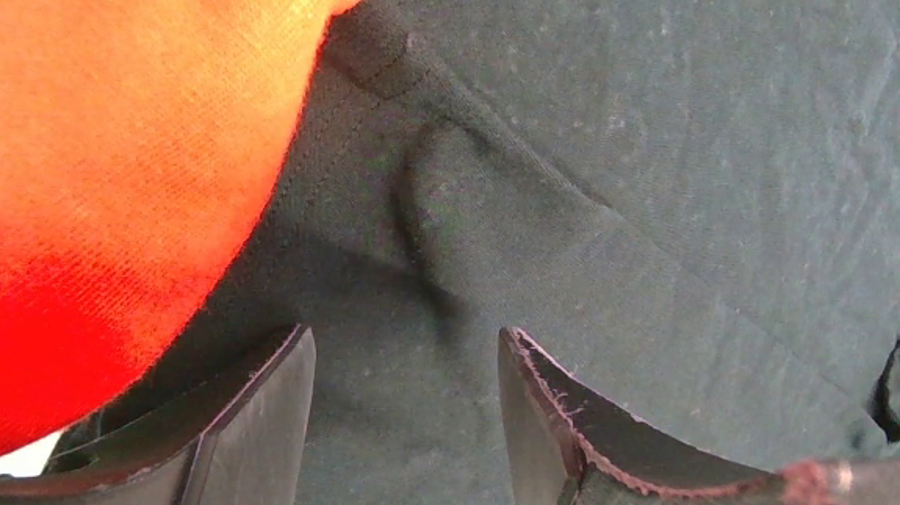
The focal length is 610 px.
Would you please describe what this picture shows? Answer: Two worn gripper jaws reach in from the bottom over dark grey, creased fabric, with a bright orange-red piece of fabric at the left.
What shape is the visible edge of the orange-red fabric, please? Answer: Its visible edge is a smooth, rounded curve.
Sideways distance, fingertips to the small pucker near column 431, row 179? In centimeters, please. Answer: Maybe 0.7 cm right.
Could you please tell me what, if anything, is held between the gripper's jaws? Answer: Nothing is held between the gripper's jaws.
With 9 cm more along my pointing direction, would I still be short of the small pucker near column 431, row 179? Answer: No
